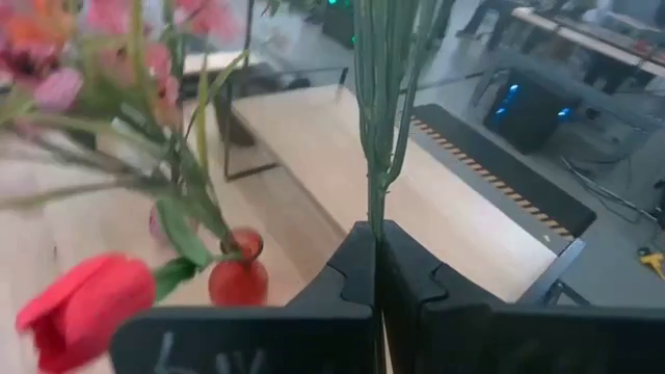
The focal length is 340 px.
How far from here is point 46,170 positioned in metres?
0.474

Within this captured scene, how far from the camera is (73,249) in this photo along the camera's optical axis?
0.401m

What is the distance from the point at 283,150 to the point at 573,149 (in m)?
3.193

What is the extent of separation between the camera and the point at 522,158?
102.42 inches

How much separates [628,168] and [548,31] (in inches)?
50.57

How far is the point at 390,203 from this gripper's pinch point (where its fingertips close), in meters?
0.272

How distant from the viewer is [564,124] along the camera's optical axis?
9.519ft

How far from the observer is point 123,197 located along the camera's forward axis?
1.547 ft

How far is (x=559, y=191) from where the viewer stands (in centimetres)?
238.0

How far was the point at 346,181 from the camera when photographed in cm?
38.4

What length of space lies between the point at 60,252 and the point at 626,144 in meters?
3.606

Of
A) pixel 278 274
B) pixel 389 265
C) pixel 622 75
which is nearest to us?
pixel 389 265

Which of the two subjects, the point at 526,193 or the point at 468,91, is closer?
the point at 526,193

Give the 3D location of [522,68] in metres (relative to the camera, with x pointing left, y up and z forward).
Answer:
(-1.498, 0.919, 2.630)

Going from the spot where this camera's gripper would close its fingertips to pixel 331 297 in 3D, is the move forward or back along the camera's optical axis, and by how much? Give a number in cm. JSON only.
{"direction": "back", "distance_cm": 4.7}

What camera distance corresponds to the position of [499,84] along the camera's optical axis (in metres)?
2.993

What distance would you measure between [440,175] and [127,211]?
1.383 feet

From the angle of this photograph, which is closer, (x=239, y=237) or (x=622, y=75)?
(x=239, y=237)

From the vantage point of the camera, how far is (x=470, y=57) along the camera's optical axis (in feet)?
13.080

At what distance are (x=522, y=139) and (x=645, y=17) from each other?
116.1 cm

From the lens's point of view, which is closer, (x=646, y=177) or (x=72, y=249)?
(x=72, y=249)

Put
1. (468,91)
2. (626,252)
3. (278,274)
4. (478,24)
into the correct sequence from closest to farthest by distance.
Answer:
(278,274), (626,252), (468,91), (478,24)

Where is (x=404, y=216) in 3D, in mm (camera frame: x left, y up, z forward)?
(-79, -33, 364)

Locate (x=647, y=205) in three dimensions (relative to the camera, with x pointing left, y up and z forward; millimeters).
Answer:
(-2307, -144, 2441)

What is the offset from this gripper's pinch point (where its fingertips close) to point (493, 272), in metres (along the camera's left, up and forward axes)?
(-0.150, -0.068, 0.225)

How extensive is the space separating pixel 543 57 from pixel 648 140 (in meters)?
1.054

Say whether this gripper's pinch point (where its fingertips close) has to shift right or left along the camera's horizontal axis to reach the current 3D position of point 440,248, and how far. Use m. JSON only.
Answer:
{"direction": "right", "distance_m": 0.099}
